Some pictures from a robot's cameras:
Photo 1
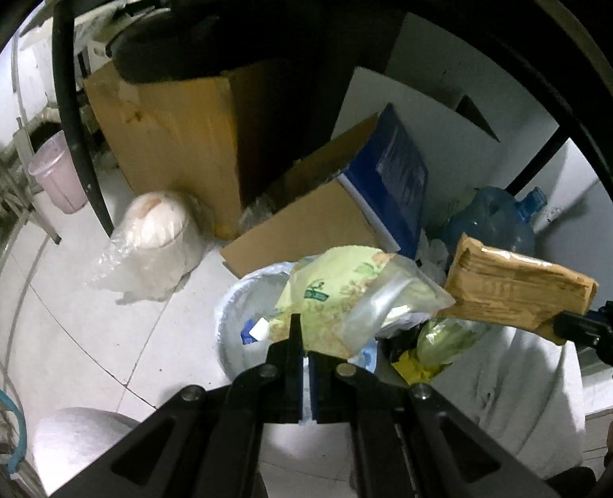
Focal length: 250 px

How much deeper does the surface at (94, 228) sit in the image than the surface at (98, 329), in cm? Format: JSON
{"value_cm": 13.1}
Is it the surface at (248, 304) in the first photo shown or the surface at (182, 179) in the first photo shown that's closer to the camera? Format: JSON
{"value": "surface at (248, 304) in the first photo shown"}
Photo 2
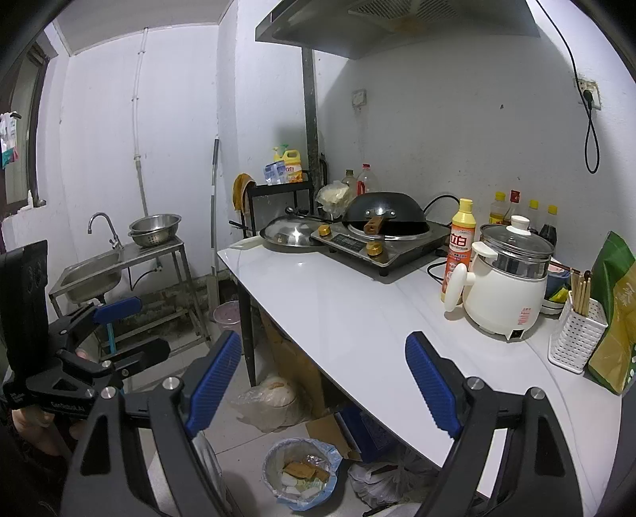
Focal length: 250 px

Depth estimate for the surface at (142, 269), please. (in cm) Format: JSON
{"value_cm": 134.5}
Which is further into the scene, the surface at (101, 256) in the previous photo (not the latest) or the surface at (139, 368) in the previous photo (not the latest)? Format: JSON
{"value": "surface at (139, 368) in the previous photo (not the latest)"}
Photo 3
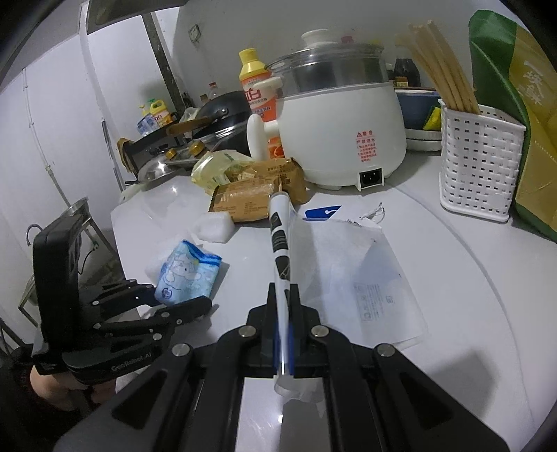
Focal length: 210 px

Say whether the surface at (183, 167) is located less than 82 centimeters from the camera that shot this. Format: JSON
{"value": true}
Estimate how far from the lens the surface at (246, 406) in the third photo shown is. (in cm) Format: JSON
{"value_cm": 11.0}
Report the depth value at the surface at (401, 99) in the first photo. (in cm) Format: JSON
{"value_cm": 38.6}
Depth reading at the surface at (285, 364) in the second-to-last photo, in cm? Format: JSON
{"value_cm": 100.3}
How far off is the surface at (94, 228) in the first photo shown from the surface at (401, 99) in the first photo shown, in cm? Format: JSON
{"value_cm": 95.5}
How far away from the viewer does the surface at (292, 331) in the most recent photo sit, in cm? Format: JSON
{"value_cm": 8.2}
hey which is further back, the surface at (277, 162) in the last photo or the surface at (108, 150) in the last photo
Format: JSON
{"value": "surface at (108, 150) in the last photo"}
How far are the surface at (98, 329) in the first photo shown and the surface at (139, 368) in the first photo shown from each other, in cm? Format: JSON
{"value_cm": 17.9}
